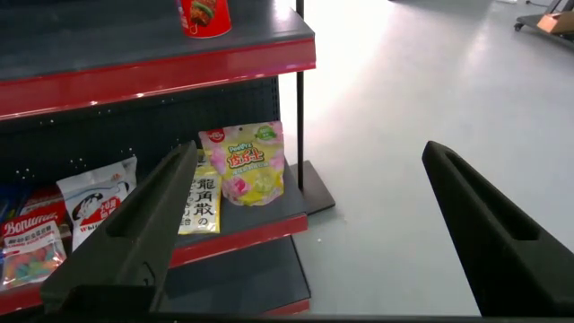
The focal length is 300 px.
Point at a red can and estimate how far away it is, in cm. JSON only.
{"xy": [204, 13], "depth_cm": 35.9}
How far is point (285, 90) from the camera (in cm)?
203.5
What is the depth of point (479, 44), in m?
2.447
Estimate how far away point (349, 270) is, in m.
1.121
